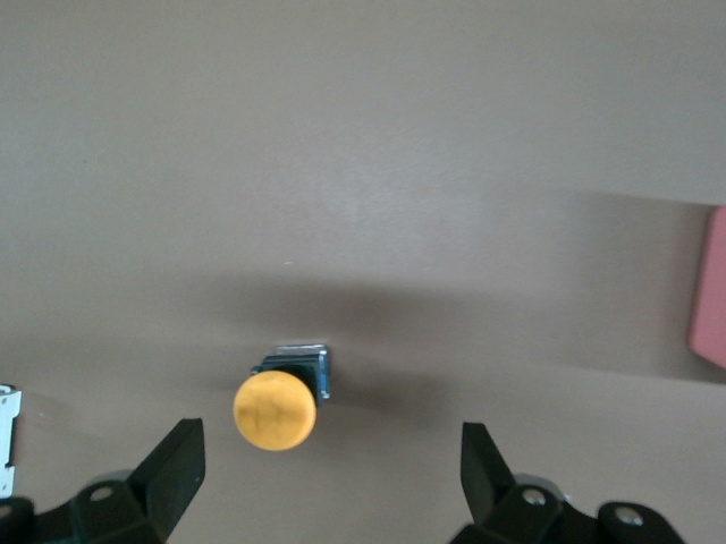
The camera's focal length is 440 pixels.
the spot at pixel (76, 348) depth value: 11 in
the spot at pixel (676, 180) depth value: 11 in
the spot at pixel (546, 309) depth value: 11 in
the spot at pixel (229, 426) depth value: 11 in
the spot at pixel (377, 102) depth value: 11 in
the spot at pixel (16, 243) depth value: 11 in
